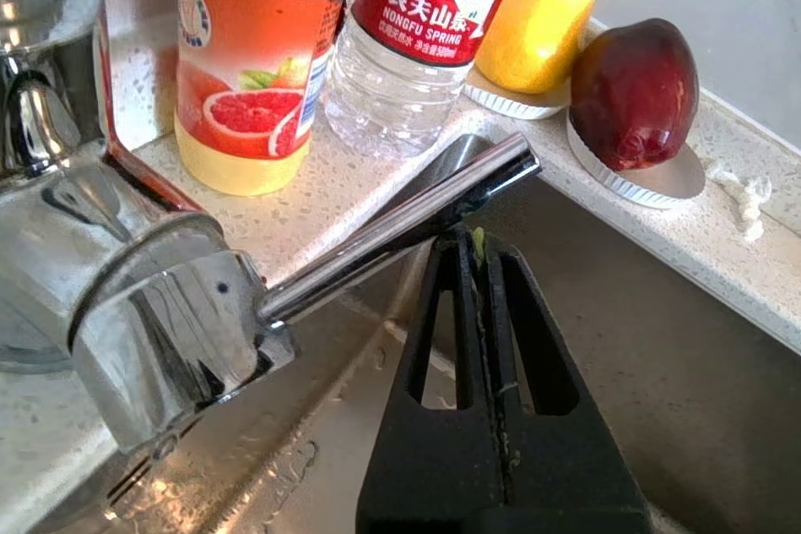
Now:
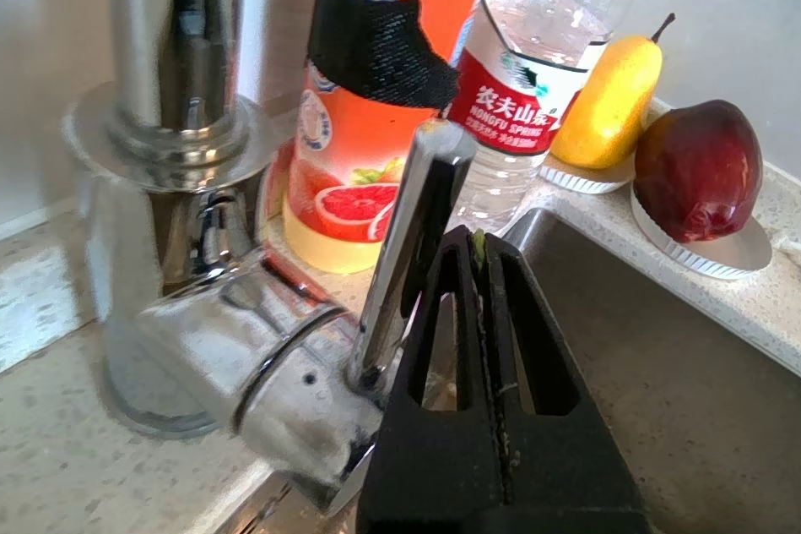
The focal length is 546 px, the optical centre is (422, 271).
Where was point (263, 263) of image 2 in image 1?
[106, 158]
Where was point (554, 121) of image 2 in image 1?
[475, 27]
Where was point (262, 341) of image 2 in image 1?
[97, 248]
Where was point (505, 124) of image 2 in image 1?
[420, 29]
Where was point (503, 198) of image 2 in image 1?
[425, 116]
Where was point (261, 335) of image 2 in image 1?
[95, 240]
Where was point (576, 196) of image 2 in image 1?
[510, 121]
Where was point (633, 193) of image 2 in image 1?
[568, 119]
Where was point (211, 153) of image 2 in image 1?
[8, 7]
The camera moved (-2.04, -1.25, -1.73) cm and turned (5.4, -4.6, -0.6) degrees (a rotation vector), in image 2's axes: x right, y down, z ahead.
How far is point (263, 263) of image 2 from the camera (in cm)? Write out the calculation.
In image 1: (106, 158)
Lens distortion: small
With the camera's turn undone = (106, 158) rotated by (-5.4, 4.6, 0.6) degrees = (167, 211)
Parallax in x = 167 − 263 = -96 px
Pixels from centre = 167 − 422 = -255 px
Depth = (focal length × move right − pixels from centre × move ahead) ÷ parallax = (546 × (-2.04) − (-255) × (-1.73)) ÷ (-96) = (-1113.84 − 441.15) ÷ (-96) = -1554.99 ÷ (-96) = 16.2 cm
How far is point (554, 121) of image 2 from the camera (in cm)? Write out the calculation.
In image 1: (475, 27)
Lens distortion: small
With the camera's turn undone = (475, 27) rotated by (-5.4, 4.6, 0.6) degrees = (519, 85)
Parallax in y = 85 − 121 = -36 px
Pixels from centre = 85 − 271 = -186 px
Depth = (focal length × move down − pixels from centre × move ahead) ÷ parallax = (546 × (-1.25) − (-186) × (-1.73)) ÷ (-36) = (-682.5 − 321.78) ÷ (-36) = -1004.28 ÷ (-36) = 27.9 cm
